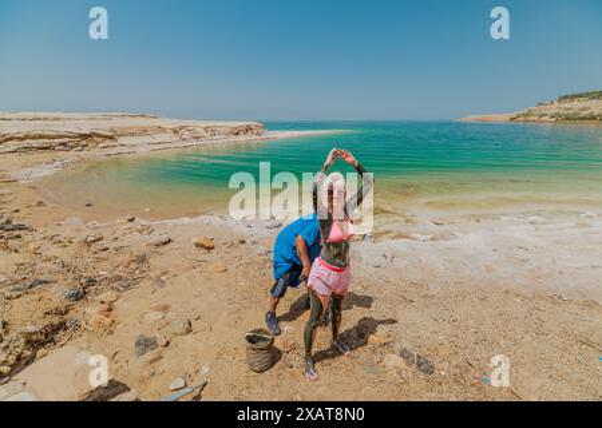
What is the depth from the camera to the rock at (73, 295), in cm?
465.4
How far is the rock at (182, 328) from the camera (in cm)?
403.9
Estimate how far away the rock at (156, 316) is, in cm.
426.8
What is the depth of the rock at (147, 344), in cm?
373.8
